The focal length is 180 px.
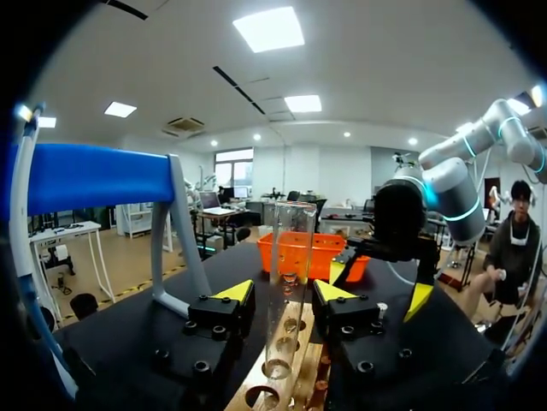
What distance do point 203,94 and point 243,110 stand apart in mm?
958

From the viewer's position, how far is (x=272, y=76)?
78.48 inches

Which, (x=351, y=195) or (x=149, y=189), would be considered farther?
(x=351, y=195)

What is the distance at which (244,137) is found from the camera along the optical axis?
4504 mm

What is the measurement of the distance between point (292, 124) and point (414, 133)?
9.490 ft

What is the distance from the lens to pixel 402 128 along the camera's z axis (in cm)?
302.0

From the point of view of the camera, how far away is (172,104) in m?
2.34

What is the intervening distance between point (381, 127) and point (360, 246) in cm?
412.6

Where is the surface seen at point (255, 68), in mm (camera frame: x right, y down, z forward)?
(-357, -1906, 1777)

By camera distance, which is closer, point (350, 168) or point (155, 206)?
point (155, 206)

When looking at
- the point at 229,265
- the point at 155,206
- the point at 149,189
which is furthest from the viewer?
the point at 229,265

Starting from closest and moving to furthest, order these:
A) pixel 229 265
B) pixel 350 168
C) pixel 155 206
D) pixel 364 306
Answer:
pixel 364 306
pixel 155 206
pixel 229 265
pixel 350 168

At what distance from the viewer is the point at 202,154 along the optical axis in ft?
18.23

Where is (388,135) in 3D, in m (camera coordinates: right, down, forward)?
(2.609, -1.943, 3.624)

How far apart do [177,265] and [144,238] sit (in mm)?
1913

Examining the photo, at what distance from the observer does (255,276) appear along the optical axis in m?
0.44

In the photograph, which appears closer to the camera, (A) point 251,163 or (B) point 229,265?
(B) point 229,265

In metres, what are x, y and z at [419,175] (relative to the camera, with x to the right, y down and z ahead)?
(0.291, -0.084, 0.301)

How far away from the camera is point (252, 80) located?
208.7cm

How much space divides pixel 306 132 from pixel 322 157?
1.09 metres

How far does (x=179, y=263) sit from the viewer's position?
86.04 inches

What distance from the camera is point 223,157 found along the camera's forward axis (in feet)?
18.34

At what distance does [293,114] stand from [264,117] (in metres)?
0.64
